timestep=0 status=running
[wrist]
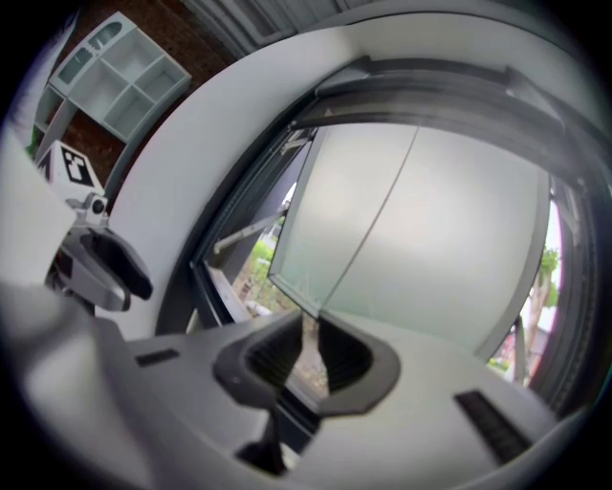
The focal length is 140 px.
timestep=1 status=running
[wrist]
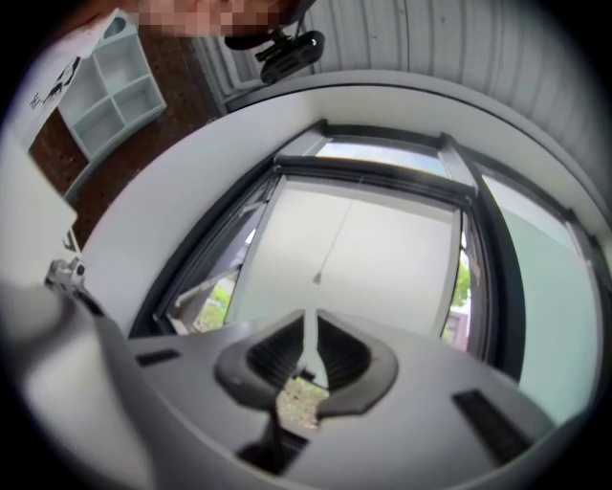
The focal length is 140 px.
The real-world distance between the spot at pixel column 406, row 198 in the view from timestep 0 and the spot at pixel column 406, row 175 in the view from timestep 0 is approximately 7 cm.
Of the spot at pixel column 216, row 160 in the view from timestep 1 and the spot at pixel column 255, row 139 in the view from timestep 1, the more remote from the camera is the spot at pixel column 255, row 139 in the view from timestep 1.
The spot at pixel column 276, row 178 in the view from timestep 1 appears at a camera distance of 65 cm.
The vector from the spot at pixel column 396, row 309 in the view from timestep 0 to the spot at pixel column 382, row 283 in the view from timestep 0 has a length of 8 cm.
